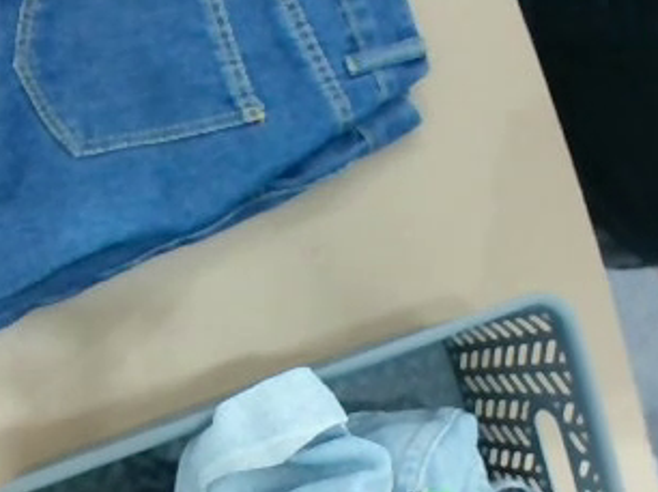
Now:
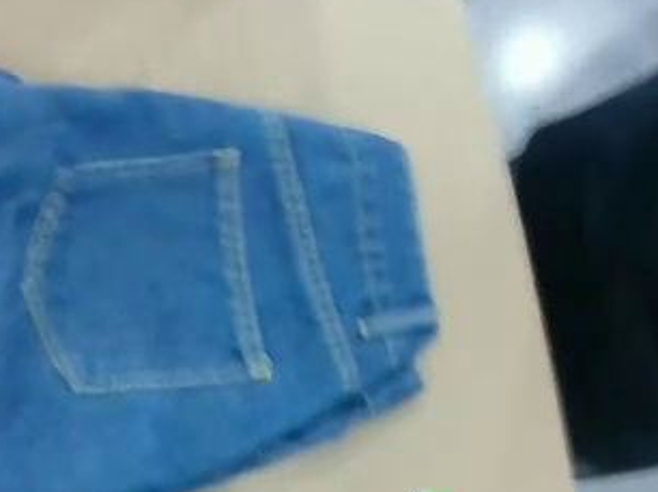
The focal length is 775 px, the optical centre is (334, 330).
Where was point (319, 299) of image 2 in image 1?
[303, 41]
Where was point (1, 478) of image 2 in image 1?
[11, 240]
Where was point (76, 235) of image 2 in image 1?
[60, 12]
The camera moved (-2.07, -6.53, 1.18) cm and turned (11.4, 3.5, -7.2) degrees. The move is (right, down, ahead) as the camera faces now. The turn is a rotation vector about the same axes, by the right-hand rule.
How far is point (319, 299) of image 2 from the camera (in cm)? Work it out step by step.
In image 1: (303, 41)
Lens distortion: too large to triangulate
Estimated depth ≈ 44.3 cm
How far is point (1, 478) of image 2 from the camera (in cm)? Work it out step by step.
In image 1: (11, 240)
Lens distortion: too large to triangulate
Estimated depth ≈ 34.4 cm
